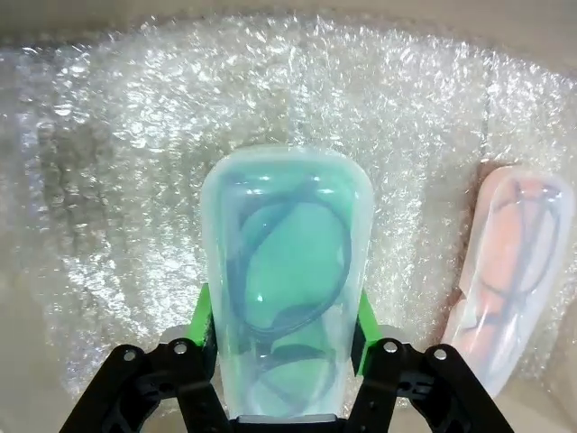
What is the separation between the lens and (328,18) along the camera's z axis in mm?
125

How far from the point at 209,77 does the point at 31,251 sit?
0.150 metres

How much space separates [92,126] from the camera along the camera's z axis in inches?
5.26

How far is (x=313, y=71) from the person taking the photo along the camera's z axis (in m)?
0.132

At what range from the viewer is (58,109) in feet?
0.427

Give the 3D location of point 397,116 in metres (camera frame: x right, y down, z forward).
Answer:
(0.050, -0.049, 0.140)

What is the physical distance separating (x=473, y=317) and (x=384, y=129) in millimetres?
112

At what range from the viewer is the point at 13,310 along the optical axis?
17.2 cm

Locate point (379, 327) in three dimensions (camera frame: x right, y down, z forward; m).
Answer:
(0.034, 0.039, 0.116)

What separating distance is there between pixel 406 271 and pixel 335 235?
0.239 ft

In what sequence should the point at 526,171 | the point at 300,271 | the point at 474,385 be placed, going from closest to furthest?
the point at 474,385 < the point at 300,271 < the point at 526,171

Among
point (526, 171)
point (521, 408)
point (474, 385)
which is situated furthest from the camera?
point (521, 408)

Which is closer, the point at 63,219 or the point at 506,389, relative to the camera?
the point at 63,219

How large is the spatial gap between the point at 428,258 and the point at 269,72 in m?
0.124

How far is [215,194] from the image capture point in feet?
0.363

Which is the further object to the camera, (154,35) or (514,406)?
(514,406)

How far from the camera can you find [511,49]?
0.129 meters

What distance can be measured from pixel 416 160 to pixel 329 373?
105 mm

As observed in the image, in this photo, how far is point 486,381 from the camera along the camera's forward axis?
6.58 inches

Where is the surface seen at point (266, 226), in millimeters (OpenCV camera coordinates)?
(-8, 1, 113)

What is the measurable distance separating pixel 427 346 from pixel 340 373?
88 millimetres

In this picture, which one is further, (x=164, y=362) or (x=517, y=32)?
(x=517, y=32)

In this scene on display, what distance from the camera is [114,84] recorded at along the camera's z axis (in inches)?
5.08
